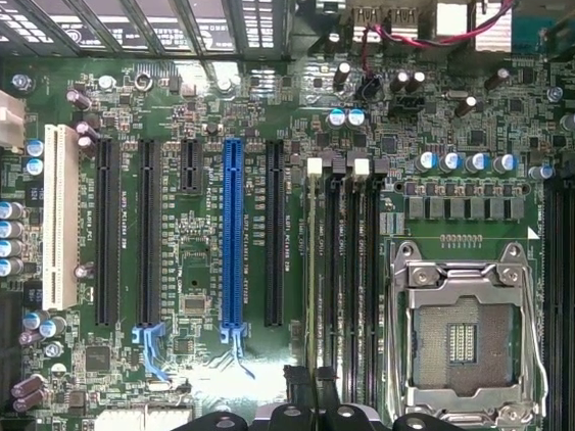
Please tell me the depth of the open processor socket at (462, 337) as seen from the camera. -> About 8 inches from the camera.
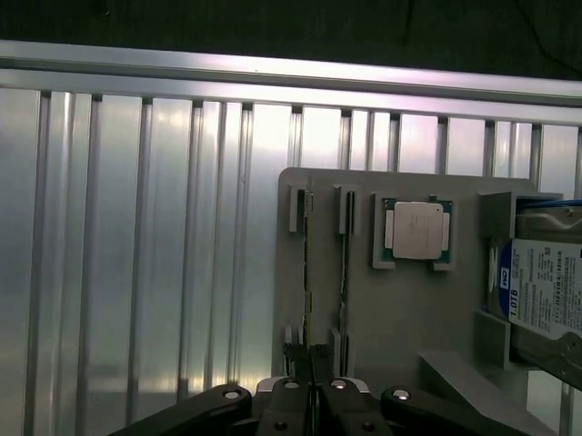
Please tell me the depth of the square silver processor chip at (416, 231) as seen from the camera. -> About 11 inches from the camera.
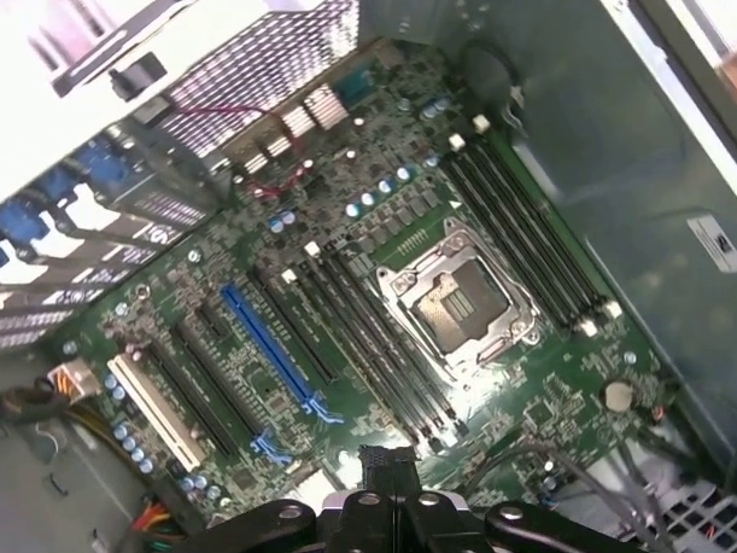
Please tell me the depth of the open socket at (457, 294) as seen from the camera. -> About 13 inches from the camera.
